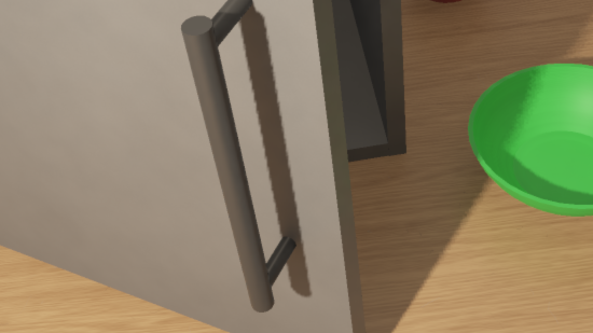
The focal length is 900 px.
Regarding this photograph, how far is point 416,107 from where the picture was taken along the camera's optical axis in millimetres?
652

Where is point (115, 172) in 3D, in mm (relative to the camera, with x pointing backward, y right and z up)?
(-464, -93, -3)

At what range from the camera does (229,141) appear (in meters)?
0.340

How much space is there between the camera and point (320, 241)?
42.2cm

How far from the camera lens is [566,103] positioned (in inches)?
24.20

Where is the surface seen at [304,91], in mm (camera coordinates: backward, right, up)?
(-351, 3, 29)

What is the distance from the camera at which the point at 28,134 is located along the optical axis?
1.565 feet

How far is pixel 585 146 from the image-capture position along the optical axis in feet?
1.980

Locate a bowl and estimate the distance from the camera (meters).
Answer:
[574, 138], 0.609 meters

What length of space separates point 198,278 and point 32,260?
0.149 m

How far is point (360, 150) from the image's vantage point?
61.6cm

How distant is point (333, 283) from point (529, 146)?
0.747 feet

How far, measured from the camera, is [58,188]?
1.657 ft
